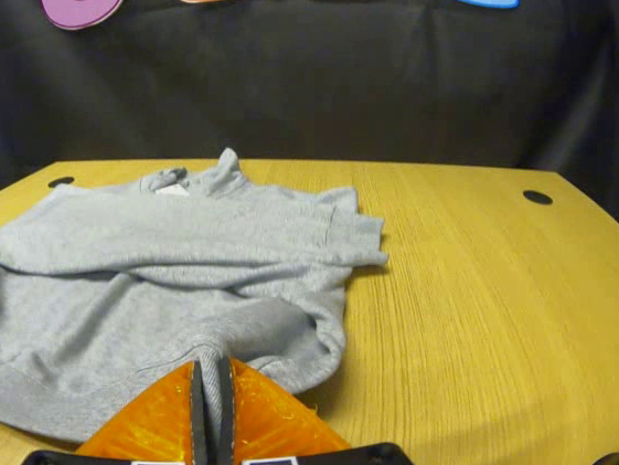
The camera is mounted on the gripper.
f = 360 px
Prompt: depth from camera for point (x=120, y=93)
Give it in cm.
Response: 58 cm

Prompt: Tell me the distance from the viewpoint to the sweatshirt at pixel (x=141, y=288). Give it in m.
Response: 0.29 m

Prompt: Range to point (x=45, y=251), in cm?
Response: 31 cm

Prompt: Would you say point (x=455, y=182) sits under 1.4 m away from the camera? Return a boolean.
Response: true

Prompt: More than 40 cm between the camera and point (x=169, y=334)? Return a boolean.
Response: false

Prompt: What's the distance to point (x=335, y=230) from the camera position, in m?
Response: 0.38 m

